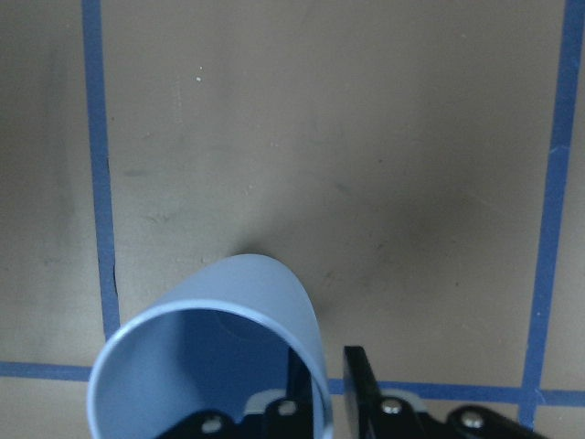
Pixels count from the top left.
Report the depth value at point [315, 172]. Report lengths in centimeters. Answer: 21.9cm.
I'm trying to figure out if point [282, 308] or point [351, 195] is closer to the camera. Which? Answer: Point [282, 308].
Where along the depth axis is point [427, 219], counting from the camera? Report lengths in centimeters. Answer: 22.0cm.
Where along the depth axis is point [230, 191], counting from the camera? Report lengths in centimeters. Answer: 22.4cm.
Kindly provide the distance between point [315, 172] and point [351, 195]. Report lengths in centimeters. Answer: 2.2cm.
